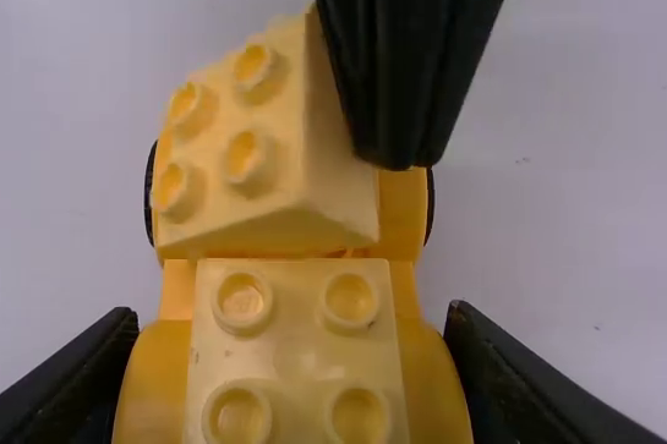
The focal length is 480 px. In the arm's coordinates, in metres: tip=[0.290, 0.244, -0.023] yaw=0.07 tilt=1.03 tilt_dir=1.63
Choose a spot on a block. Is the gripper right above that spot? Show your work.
Block: pixel (242, 152)
Going straight down, the gripper lands at: (290, 331)
Offset right in the picture ≈ -0.007 m
Offset up in the picture ≈ 0.017 m
Picture right, in the arm's axes = (cos(yaw), sin(yaw)) = (cos(0.07), sin(0.07)) = (0.998, 0.070)
Picture up, in the arm's axes = (-sin(yaw), cos(yaw)) = (-0.070, 0.998)
Move = offset right × picture right + offset up × picture up = -0.007 × (0.998, 0.070) + 0.017 × (-0.070, 0.998) = (-0.008, 0.016) m
Target = tip + move = (0.290, 0.244) + (-0.008, 0.016) = (0.282, 0.260) m
Length of the move = √((-0.008)² + 0.016²) = 0.018 m
Lined up (within 0.02 m)? 0.018 < 0.02, so yes
